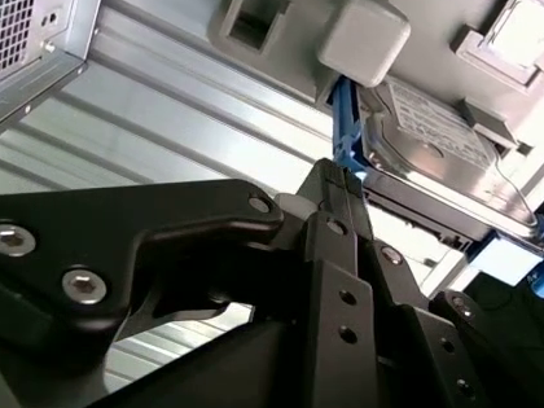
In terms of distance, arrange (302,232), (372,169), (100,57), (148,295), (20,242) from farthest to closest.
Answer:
(100,57) > (372,169) > (302,232) > (148,295) > (20,242)

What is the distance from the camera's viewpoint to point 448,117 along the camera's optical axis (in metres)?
0.312

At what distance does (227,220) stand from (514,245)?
164 mm

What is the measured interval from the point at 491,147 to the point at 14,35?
27.1 centimetres

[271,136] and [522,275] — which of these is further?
[271,136]

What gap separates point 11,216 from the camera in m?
0.078

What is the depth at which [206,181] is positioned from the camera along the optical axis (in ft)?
0.362

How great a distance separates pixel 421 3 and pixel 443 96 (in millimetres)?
62

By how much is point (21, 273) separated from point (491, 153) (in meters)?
0.276

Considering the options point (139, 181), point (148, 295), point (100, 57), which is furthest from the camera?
point (139, 181)

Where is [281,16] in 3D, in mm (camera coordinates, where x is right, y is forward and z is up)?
(6, 292, 105)

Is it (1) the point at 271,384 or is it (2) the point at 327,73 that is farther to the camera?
(2) the point at 327,73

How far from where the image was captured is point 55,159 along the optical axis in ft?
1.335

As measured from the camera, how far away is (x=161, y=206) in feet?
0.322

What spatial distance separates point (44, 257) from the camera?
7.4 cm

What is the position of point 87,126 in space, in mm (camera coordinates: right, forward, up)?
(-136, 388, 57)

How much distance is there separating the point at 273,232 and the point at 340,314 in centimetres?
3.1

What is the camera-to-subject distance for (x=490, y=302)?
143.3 cm

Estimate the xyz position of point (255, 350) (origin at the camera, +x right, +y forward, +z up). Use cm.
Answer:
(-0.3, 8.2, -2.4)

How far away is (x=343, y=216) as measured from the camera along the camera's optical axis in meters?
0.139

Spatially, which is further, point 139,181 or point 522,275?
point 139,181

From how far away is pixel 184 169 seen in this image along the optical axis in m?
0.399

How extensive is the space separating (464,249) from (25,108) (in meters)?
0.241
